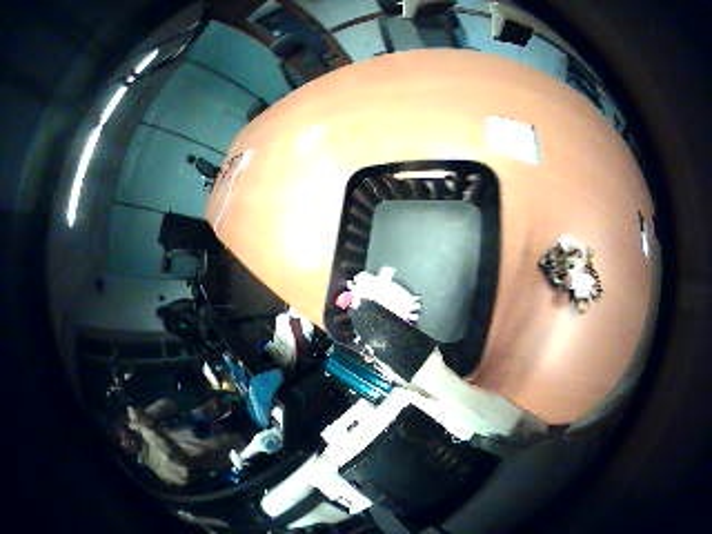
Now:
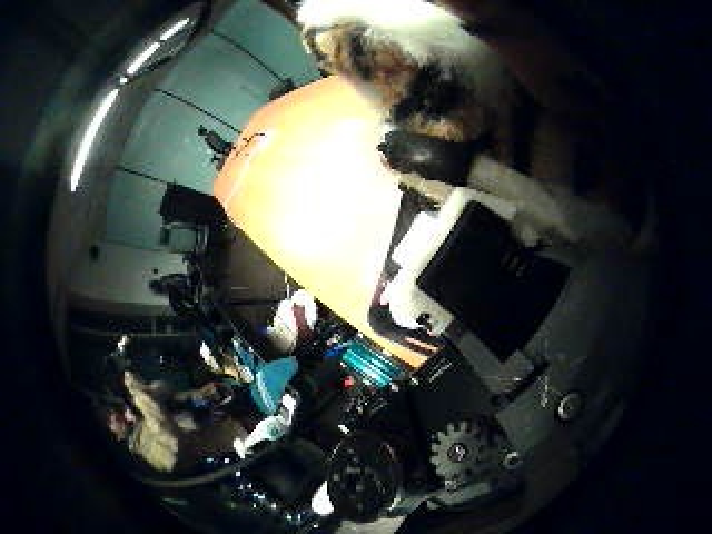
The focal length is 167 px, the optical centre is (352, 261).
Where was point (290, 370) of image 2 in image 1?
[272, 382]
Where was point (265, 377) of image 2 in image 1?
[255, 390]
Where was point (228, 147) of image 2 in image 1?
[217, 172]
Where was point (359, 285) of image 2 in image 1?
hidden
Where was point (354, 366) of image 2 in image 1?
[338, 375]
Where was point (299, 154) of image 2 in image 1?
[271, 168]
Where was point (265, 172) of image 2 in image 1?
[245, 190]
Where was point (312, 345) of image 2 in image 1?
[312, 356]
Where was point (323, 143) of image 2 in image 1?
[291, 154]
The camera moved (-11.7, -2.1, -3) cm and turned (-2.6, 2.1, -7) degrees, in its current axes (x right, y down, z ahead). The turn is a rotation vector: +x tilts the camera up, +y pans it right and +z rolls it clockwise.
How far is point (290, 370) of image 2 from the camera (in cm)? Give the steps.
In image 1: (272, 382)
Lens distortion: too large to triangulate
Estimated depth ≈ 50.6 cm
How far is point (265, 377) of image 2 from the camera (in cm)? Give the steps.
In image 1: (255, 390)
Lens distortion: too large to triangulate
Estimated depth ≈ 51.0 cm
